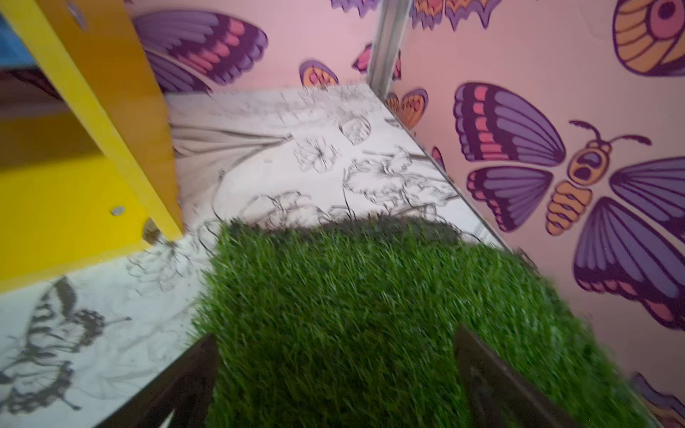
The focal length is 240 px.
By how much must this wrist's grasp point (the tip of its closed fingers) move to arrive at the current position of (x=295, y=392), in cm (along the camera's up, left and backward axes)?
(-4.1, 2.1, -3.4)

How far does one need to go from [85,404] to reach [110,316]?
0.05 metres

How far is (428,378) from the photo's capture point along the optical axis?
14.1cm

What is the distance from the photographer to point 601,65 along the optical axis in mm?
192

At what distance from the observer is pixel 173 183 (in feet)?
0.73

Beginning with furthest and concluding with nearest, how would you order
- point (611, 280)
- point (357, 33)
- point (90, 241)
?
point (357, 33) → point (611, 280) → point (90, 241)

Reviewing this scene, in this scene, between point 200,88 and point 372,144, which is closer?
point 372,144

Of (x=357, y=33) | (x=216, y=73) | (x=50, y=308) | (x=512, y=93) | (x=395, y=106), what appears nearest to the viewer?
(x=50, y=308)

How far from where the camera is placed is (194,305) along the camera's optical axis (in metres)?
0.17

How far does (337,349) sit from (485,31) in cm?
33.7

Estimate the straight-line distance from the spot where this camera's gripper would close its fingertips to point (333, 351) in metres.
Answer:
0.06

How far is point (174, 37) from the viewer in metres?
0.32

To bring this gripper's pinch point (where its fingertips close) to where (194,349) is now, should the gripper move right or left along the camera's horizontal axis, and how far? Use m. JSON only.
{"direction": "left", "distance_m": 0.047}

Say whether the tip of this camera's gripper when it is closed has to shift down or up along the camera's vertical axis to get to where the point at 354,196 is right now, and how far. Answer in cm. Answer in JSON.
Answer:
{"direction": "up", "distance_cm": 6.2}

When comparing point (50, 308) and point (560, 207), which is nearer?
point (50, 308)

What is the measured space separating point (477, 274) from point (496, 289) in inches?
0.60

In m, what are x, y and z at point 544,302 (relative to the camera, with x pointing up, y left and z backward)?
(-0.068, -0.161, -0.186)

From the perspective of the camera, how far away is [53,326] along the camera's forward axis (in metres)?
0.16

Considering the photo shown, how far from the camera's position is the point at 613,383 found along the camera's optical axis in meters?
0.16

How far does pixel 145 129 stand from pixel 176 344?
150 mm

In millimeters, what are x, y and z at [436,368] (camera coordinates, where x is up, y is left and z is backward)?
(-89, -60, -144)

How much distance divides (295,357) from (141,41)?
0.41 meters

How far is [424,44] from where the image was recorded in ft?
1.17

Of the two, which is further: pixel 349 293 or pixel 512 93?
pixel 512 93

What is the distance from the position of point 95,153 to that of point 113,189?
0.184ft

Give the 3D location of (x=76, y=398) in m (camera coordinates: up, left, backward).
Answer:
(-0.102, 0.148, -0.138)

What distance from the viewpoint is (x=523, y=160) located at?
0.853 feet
